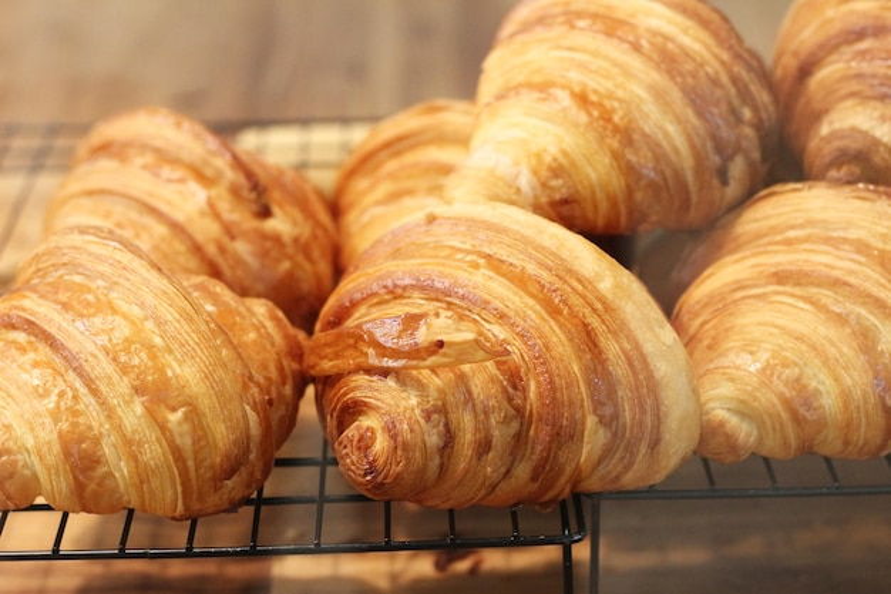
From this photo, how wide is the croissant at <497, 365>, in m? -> 0.085 meters wide.
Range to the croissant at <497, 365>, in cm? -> I'd estimate 41.8 centimeters.
